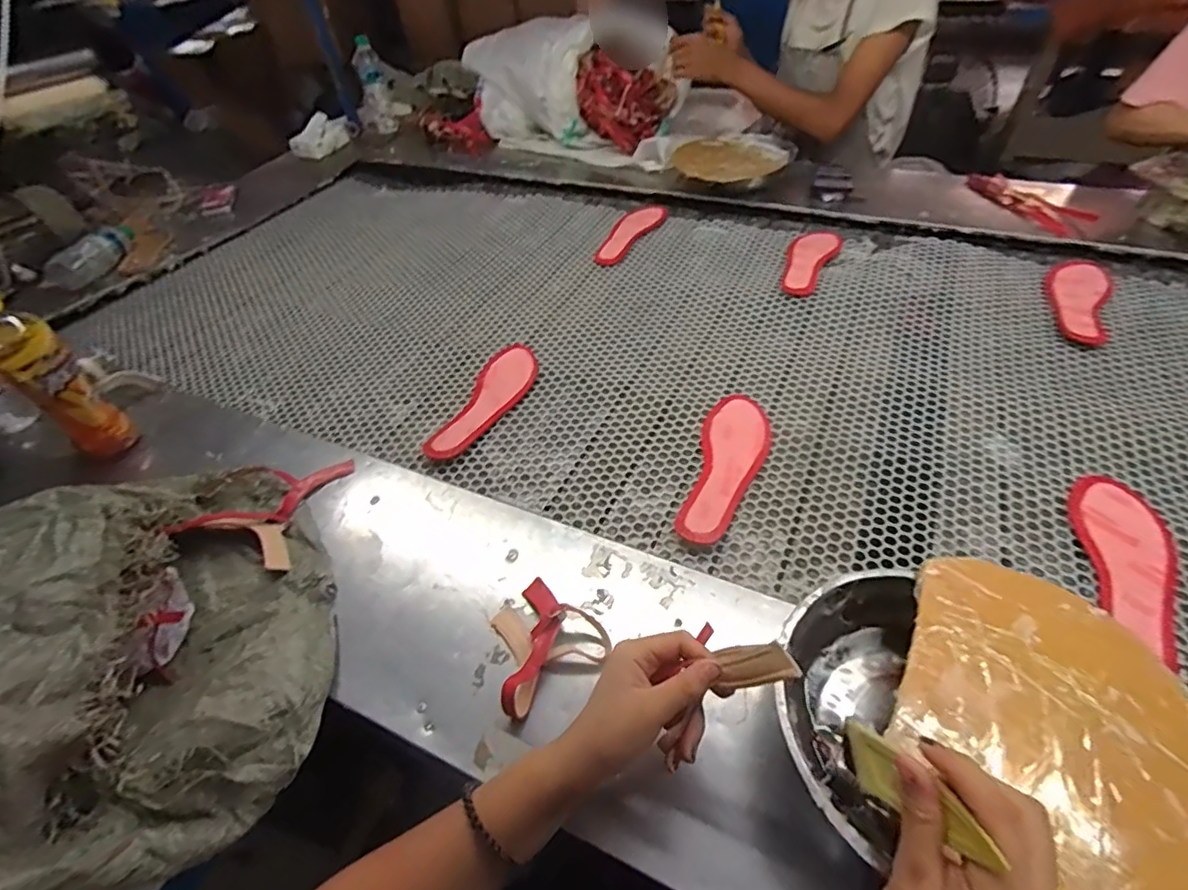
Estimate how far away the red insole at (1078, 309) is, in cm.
83.3
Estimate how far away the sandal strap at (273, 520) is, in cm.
61.0
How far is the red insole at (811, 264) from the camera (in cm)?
96.7
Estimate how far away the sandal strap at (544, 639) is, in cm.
49.1
